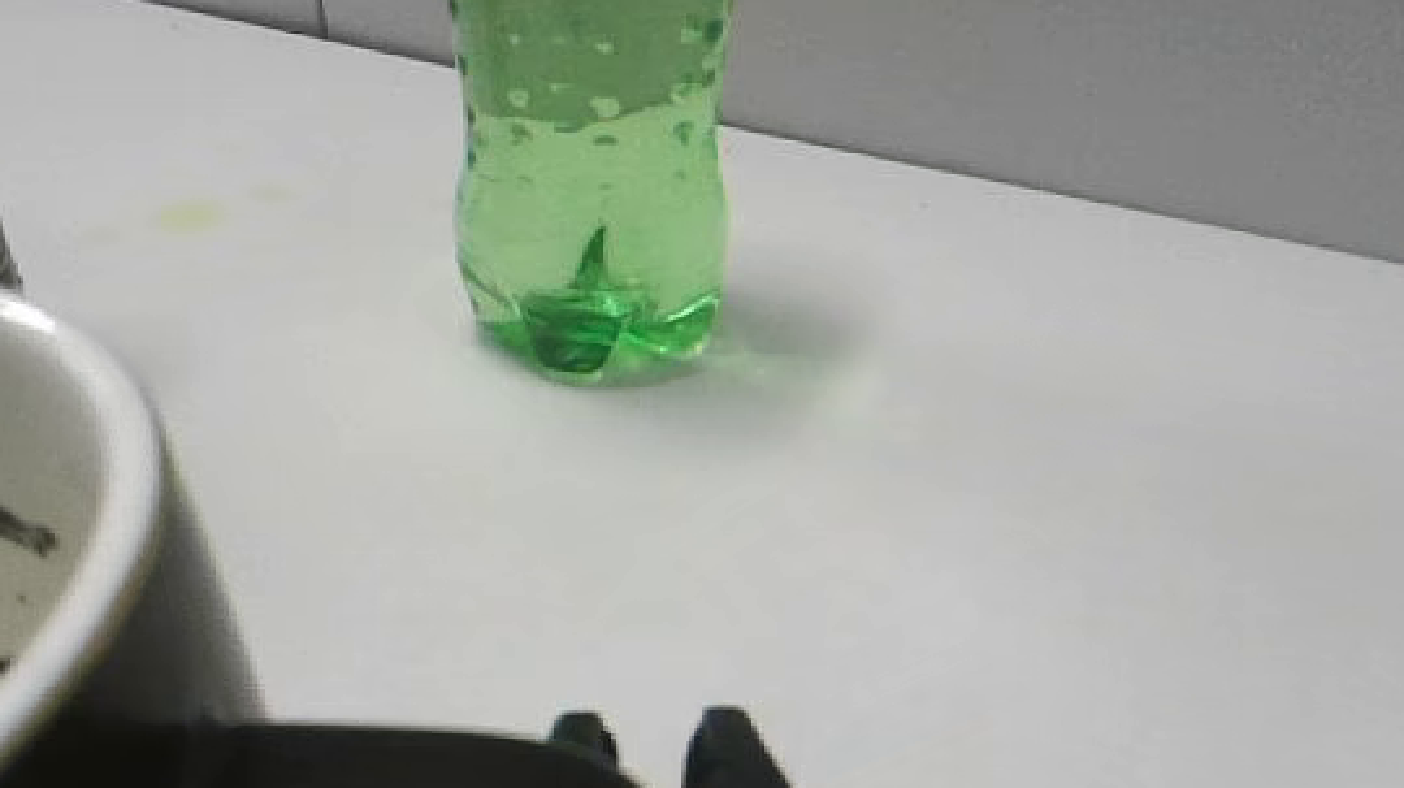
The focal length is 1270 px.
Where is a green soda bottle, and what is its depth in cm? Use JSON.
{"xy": [594, 217], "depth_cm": 26.3}
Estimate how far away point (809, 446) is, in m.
0.264
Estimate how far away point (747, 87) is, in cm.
38.5
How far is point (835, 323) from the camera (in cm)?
30.4
